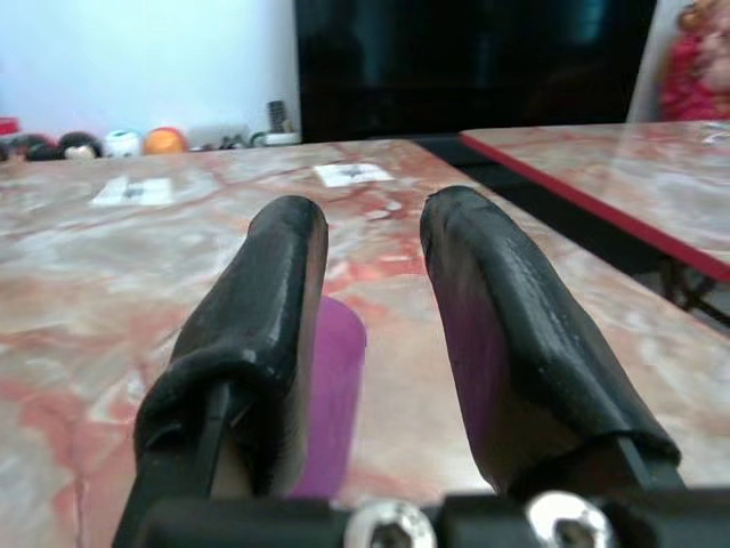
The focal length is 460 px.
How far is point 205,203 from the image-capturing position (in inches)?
22.99

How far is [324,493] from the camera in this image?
0.200 m

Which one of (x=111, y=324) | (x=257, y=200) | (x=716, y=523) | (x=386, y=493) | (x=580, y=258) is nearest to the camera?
(x=716, y=523)

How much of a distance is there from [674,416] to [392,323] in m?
0.176

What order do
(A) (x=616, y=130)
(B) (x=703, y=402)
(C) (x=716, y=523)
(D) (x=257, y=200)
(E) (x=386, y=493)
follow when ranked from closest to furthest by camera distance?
(C) (x=716, y=523), (E) (x=386, y=493), (B) (x=703, y=402), (D) (x=257, y=200), (A) (x=616, y=130)

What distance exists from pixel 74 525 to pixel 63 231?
40.2cm

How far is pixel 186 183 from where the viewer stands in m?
0.663

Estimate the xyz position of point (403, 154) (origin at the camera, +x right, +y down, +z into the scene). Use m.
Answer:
(0.074, -0.188, 0.795)

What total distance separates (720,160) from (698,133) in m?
0.224

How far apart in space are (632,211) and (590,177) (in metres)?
0.141

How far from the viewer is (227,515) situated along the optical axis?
5.3cm

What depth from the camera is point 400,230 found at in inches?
19.54

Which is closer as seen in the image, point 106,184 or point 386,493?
point 386,493

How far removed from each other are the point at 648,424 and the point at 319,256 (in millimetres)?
59

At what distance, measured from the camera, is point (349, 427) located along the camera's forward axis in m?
0.191

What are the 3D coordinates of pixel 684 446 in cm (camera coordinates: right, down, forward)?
(16.6, 9.4, 23.2)

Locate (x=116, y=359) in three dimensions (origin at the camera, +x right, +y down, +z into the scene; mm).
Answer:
(-157, 62, 296)

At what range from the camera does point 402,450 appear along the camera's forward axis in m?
0.228

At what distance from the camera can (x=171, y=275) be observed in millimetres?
405

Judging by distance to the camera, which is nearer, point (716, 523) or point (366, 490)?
point (716, 523)

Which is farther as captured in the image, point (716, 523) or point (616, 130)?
point (616, 130)

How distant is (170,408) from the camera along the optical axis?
2.64 inches

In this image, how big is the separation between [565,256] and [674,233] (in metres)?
0.134
